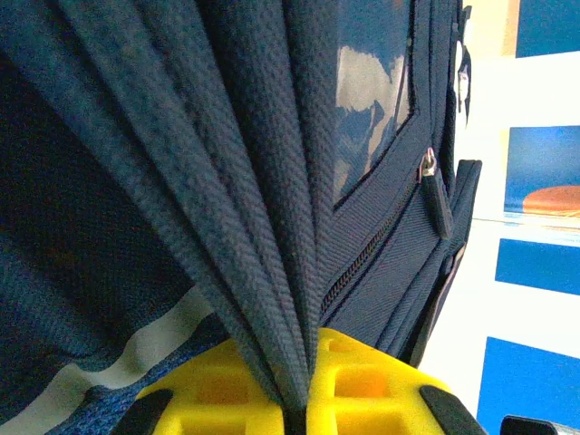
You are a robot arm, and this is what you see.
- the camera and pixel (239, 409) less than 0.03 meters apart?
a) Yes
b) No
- b)
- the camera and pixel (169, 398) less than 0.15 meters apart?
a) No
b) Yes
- b)
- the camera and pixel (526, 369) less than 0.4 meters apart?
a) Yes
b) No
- b)
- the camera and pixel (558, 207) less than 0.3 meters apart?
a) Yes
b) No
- b)
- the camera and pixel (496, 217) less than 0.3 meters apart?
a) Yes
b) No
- b)
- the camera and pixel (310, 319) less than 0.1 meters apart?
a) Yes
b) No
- a)
